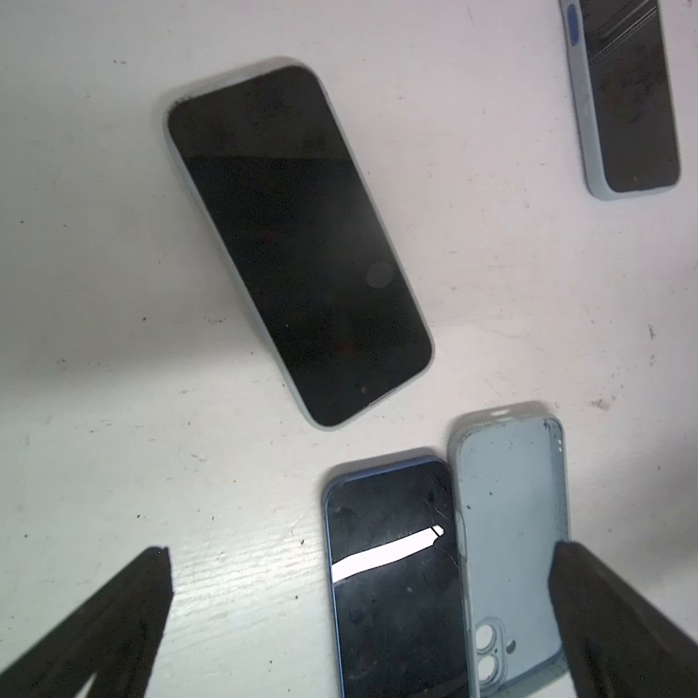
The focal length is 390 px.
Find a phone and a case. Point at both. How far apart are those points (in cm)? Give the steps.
Phone: at (273, 173), depth ≈ 17.6 cm
Case: at (505, 449), depth ≈ 22.9 cm
Difference in the image plane ≈ 17.8 cm
Depth difference = 22.9 - 17.6 = 5.3 cm
Straight-line distance = √(difference in the image plane² + depth difference²) = √(17.8² + 5.3²) = 18.6 cm
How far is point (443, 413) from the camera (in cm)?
21.7
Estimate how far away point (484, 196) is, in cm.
22.3
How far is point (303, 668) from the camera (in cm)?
19.3
